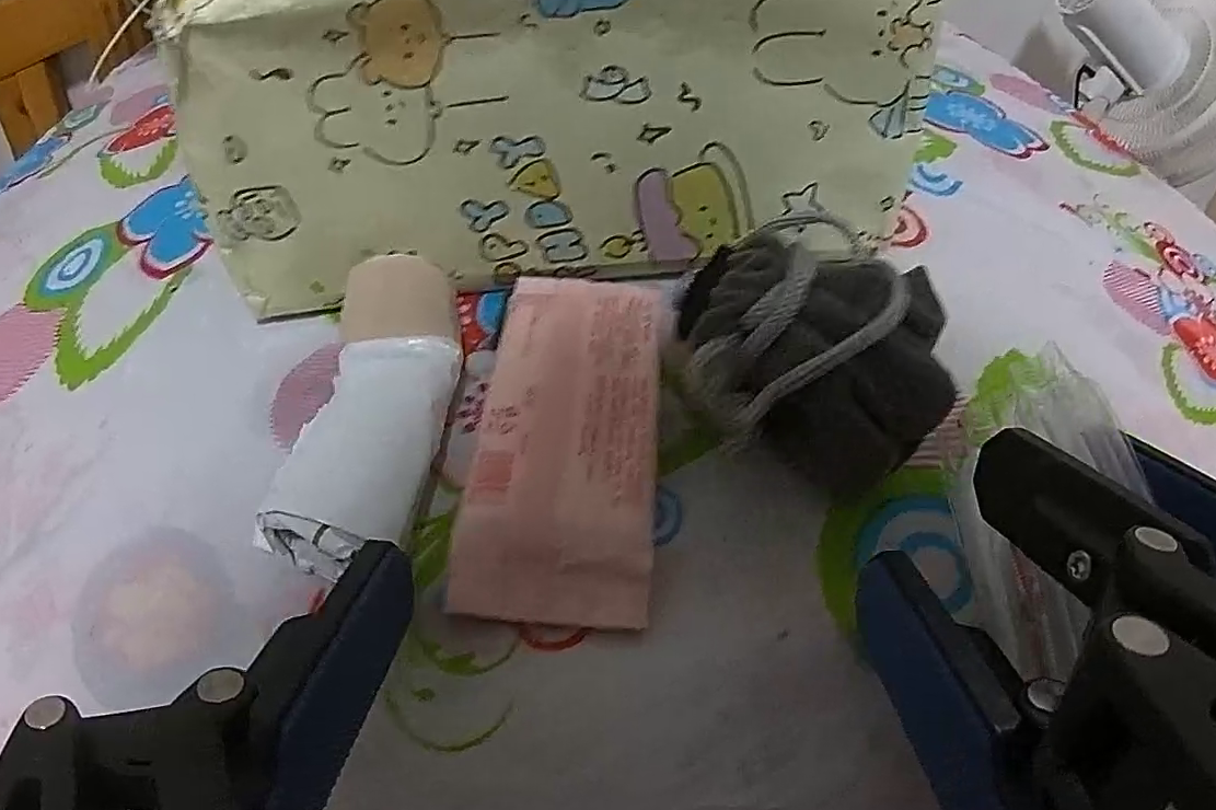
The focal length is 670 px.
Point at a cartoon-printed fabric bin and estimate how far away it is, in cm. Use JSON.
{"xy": [557, 87], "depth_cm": 14.3}
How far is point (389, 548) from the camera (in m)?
0.10
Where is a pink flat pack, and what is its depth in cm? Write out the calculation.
Position in the image: (569, 460)
Endpoints: (473, 447), (657, 461)
Size in pixels = √((657 − 473)² + (461 − 447)²) = 185 px
True size ≈ 3.8 cm
Distance from the camera = focal length × true size / size in pixels = 670 × 3.8 / 185 = 13.8 cm
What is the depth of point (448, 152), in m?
0.15
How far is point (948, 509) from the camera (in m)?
0.14
